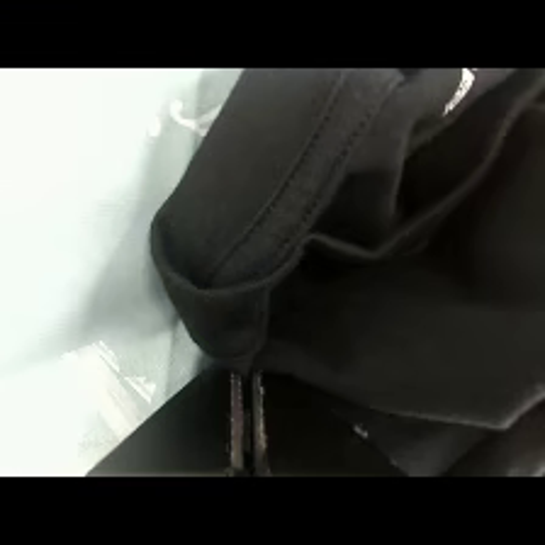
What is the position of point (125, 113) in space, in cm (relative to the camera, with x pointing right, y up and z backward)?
(-3.0, 4.0, -13.7)

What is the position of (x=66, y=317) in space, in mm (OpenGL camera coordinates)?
(-48, -9, -151)

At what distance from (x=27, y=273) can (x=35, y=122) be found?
0.04m

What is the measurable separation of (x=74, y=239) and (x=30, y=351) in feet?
0.10

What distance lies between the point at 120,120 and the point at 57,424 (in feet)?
0.28

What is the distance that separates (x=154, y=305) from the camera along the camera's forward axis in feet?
0.56

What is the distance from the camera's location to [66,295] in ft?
0.49

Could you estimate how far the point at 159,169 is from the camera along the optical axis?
5.92 inches

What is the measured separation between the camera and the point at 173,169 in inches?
6.05

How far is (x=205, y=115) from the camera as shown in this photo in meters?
0.15

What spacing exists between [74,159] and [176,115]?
29 mm

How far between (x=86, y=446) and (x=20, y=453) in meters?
0.02

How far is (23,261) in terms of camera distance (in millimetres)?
135

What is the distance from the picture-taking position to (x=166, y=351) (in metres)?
0.18

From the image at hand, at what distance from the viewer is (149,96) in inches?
5.49

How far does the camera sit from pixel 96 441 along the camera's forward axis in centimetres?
17.9

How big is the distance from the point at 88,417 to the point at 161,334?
0.03m

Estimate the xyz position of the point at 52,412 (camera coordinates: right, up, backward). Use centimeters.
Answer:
(-5.6, -3.6, -16.2)
